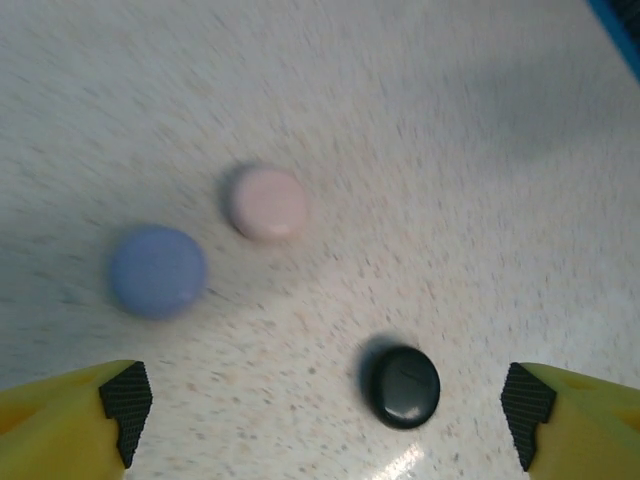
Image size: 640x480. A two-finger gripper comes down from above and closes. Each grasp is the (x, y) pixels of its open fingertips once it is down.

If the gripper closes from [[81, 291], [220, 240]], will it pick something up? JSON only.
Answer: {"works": true}

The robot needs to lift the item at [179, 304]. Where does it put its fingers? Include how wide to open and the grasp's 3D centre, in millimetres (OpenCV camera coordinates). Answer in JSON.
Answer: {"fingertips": [[89, 282], [224, 268]], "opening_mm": 69, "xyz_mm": [-87, 20, 212]}

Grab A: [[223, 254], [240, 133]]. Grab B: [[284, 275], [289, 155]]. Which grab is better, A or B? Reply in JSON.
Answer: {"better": "B", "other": "slips"}

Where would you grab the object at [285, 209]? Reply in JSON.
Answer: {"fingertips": [[218, 180], [314, 237]]}

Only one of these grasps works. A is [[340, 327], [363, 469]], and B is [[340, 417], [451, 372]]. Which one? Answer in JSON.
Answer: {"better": "B", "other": "slips"}

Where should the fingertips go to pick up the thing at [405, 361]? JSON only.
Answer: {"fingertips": [[397, 329], [399, 449]]}

